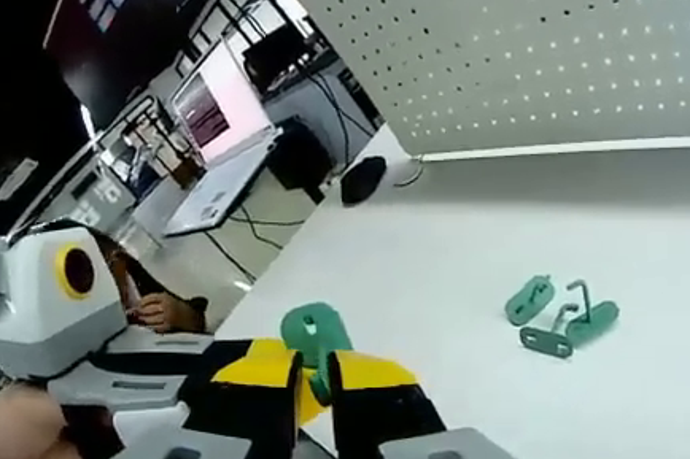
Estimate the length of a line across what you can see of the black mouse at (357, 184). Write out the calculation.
Actual size: about 9.9 cm
Edges: (342, 200), (384, 158)
Size in the image = sqrt((384 - 342)^2 + (200 - 158)^2) = 59 px
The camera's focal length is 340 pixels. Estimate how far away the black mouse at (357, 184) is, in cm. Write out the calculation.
Depth = focal length * actual size / size in the image = 340 * 9.9 / 59 = 57.1 cm
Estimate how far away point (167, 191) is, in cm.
410.4
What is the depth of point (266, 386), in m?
0.079
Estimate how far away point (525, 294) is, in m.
0.219
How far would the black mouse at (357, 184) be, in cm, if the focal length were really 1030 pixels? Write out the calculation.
Depth = focal length * actual size / size in the image = 1030 * 9.9 / 59 = 172.8 cm
